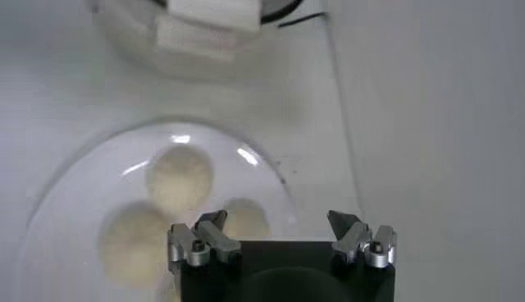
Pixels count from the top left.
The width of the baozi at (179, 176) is 0.09m.
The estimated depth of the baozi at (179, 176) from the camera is 0.35m.
